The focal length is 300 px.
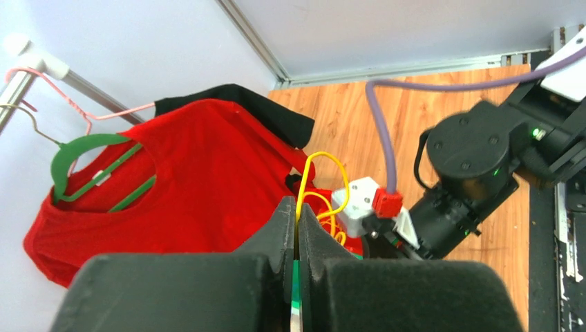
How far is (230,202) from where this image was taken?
24.21 inches

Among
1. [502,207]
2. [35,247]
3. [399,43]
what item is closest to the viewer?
[35,247]

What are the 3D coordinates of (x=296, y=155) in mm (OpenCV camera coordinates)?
(-3, -27, 595)

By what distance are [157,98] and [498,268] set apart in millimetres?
761

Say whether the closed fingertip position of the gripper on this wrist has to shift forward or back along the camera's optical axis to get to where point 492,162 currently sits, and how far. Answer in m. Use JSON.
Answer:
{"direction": "forward", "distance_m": 0.068}

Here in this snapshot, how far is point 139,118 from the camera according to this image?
0.492 metres

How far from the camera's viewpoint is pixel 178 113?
445mm

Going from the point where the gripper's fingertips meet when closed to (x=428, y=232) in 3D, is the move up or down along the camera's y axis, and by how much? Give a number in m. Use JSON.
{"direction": "down", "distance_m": 0.043}

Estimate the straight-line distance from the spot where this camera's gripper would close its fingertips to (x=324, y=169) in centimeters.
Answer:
61.7

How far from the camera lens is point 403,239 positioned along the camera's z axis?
0.278 m

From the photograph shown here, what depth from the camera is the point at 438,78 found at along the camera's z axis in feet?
2.363

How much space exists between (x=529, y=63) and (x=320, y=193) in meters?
0.535

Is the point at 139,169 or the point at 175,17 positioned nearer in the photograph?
the point at 139,169

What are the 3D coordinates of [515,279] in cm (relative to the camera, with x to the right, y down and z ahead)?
(35.8, 18.2, 48.7)

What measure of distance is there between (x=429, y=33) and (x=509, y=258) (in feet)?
1.777

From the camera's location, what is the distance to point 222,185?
57.5 centimetres

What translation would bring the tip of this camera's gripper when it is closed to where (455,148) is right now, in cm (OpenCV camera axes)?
(12.4, -3.5, 8.5)

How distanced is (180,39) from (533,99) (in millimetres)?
711

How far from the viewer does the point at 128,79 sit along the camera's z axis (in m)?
0.621

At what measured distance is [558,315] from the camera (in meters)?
0.447

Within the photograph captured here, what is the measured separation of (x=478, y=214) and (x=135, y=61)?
0.680 m

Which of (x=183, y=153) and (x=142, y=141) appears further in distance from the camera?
(x=183, y=153)

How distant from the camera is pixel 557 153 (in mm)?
249

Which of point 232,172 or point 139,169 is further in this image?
point 232,172

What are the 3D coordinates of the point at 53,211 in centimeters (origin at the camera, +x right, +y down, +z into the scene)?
(-36.2, 6.3, 43.6)

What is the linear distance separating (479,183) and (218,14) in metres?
0.796

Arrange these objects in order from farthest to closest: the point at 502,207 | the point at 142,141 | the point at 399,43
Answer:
1. the point at 399,43
2. the point at 502,207
3. the point at 142,141
